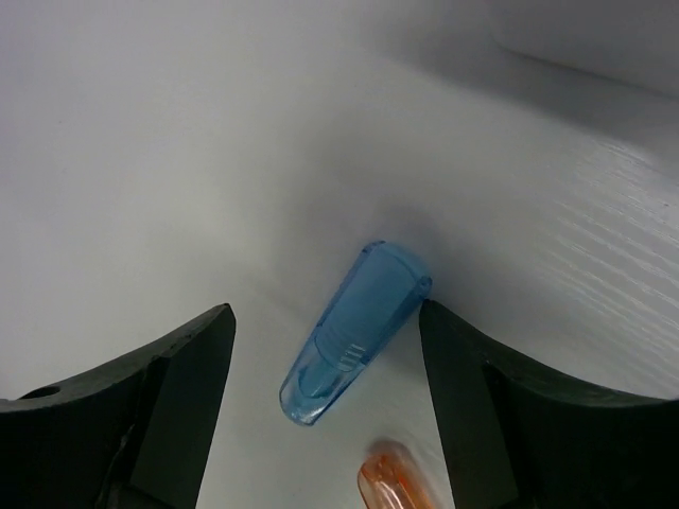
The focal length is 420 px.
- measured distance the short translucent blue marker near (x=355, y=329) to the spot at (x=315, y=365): 25 millimeters
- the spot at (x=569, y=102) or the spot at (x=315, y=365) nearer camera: the spot at (x=569, y=102)
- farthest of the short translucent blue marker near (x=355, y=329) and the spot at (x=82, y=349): the spot at (x=82, y=349)
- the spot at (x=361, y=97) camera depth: 146 millimeters
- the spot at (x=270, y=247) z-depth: 171 millimeters
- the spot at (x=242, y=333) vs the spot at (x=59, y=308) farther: the spot at (x=59, y=308)
